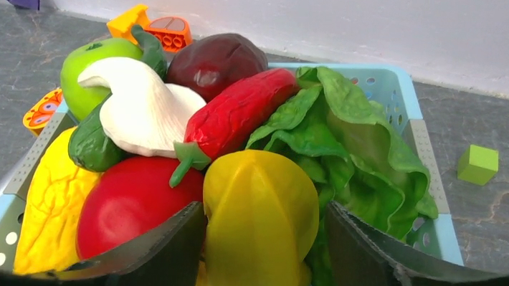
The straight-line distance between the gripper tips and the green cube is 236 mm.
The remaining forward travel before the fingers are even with the light-blue basket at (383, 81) is 153 mm.
The red fruit at (132, 201) appears at a camera distance of 152 mm.
To reach the red fruit at (132, 201), the hand has to go left.
The side of the gripper that the light-blue basket is on is the right.
